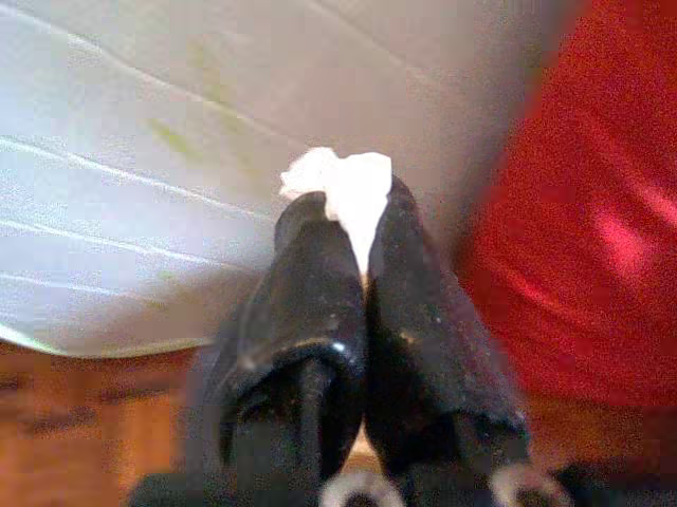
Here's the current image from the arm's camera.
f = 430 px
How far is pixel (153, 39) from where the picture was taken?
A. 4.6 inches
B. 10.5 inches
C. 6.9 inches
B

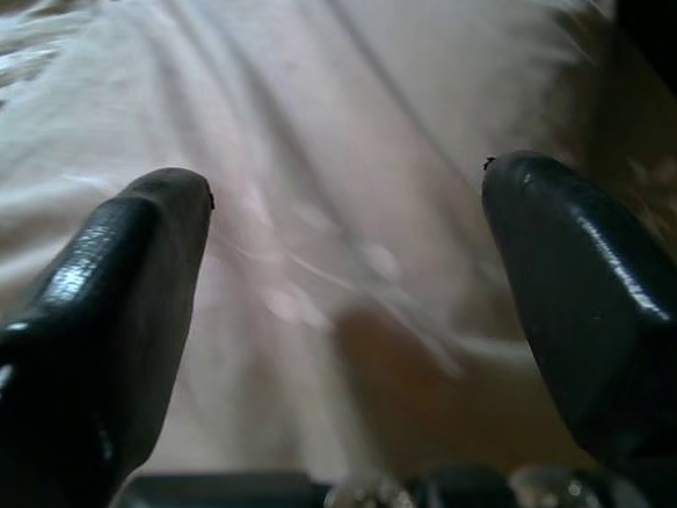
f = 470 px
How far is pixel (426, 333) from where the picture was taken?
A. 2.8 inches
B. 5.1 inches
B

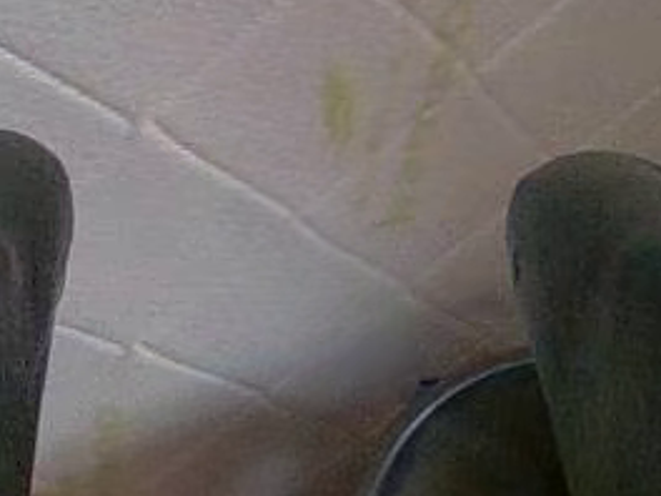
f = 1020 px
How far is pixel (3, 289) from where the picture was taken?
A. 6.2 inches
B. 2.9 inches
B

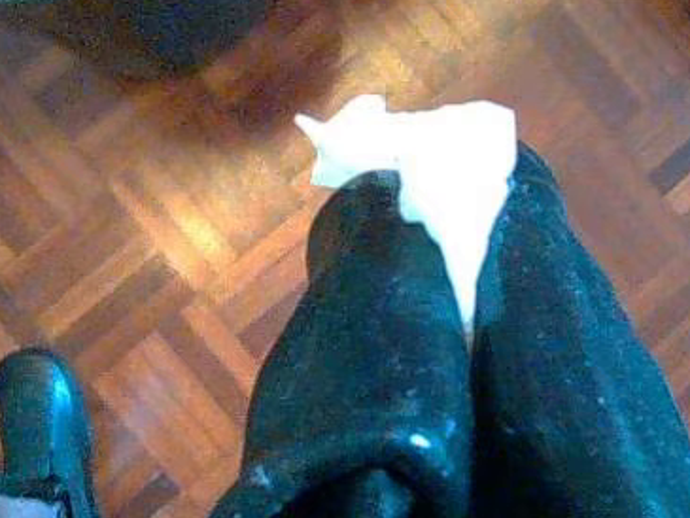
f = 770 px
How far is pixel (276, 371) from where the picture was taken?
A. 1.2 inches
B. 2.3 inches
B

